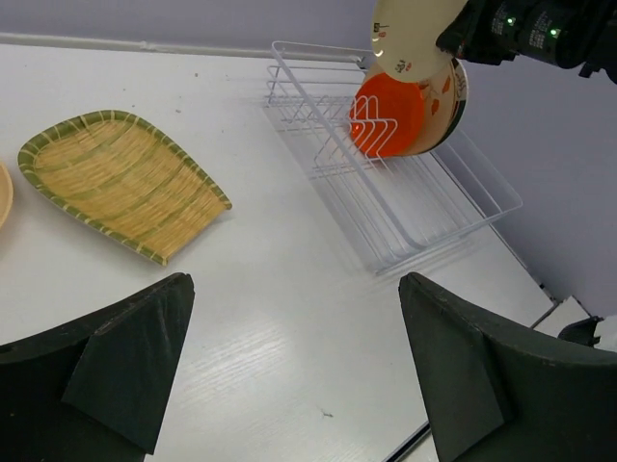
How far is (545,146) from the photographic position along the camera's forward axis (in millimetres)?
705

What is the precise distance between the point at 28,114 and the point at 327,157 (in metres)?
0.43

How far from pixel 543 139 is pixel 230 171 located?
0.58m

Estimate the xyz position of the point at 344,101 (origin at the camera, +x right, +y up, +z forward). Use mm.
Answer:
(70, 285, 792)

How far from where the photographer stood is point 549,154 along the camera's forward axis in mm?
702

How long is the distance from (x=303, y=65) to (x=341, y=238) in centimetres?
44.4

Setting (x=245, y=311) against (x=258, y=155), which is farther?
(x=258, y=155)

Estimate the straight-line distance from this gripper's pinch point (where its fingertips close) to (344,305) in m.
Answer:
0.36

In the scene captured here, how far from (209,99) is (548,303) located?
2.317ft

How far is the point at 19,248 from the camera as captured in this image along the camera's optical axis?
376 millimetres

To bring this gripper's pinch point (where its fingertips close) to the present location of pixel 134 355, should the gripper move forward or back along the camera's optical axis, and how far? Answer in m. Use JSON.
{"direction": "back", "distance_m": 0.050}

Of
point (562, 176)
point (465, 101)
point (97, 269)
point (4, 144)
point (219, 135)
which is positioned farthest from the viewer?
point (562, 176)

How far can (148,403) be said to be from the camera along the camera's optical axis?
0.11 m

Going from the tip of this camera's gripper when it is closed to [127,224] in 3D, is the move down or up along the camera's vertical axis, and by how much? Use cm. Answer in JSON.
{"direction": "up", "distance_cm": 2.9}

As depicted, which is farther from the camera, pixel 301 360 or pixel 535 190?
pixel 535 190

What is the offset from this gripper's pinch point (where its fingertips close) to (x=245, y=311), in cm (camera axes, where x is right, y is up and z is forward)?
(-7.1, -7.1, 29.0)

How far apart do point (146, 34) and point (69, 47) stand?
126 mm

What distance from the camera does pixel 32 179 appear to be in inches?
15.13

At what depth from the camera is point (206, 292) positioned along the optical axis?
1.419 ft

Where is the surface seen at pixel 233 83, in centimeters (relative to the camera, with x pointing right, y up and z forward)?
(-13.9, 27.5, 67.3)

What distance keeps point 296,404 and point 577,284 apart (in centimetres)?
62.4

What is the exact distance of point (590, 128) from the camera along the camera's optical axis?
645 mm

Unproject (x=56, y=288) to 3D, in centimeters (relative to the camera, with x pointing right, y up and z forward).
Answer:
(-25.2, -5.1, 37.0)

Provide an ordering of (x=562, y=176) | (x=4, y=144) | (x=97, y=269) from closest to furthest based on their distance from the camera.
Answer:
(x=97, y=269) → (x=4, y=144) → (x=562, y=176)

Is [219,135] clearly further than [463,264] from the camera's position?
No

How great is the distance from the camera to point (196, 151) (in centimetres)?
54.7

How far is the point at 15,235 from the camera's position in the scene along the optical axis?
0.38 m
